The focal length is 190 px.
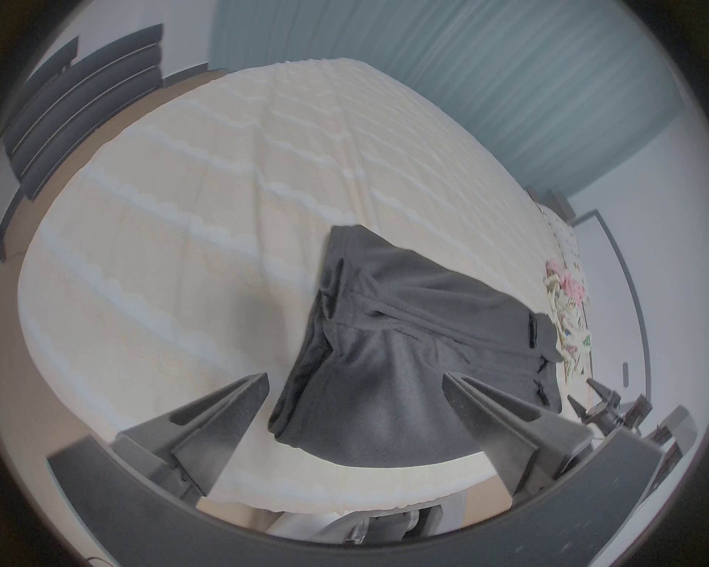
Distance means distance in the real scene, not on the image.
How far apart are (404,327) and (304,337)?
8.6cm

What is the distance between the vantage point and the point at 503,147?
1028 millimetres

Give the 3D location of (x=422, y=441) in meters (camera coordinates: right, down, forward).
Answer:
(0.060, 0.137, 0.132)

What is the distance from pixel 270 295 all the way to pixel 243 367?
0.172 feet

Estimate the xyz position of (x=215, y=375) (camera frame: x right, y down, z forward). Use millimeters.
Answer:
(-87, 57, 97)

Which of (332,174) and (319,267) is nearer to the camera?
(319,267)

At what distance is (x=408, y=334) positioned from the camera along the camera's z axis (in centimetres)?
16.4

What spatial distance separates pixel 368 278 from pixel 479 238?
0.876 feet

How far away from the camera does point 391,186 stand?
0.239 metres

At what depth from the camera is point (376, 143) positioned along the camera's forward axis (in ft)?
0.896

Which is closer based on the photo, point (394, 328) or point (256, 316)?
point (256, 316)

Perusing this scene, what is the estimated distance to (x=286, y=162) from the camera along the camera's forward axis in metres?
0.185

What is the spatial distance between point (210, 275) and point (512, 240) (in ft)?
1.947

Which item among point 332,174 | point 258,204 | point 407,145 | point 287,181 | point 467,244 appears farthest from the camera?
point 407,145

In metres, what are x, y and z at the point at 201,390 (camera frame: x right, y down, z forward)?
(-0.094, 0.067, 0.090)

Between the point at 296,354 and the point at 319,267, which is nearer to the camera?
the point at 296,354

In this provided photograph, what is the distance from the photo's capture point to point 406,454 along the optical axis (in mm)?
121

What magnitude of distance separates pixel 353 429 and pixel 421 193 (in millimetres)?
300

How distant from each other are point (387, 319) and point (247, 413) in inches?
4.80

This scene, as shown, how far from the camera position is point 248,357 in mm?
110

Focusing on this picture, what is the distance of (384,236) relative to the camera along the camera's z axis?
0.653 feet

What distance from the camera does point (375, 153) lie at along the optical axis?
25.8 centimetres

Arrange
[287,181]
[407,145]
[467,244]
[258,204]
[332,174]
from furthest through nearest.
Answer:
[407,145] → [467,244] → [332,174] → [287,181] → [258,204]
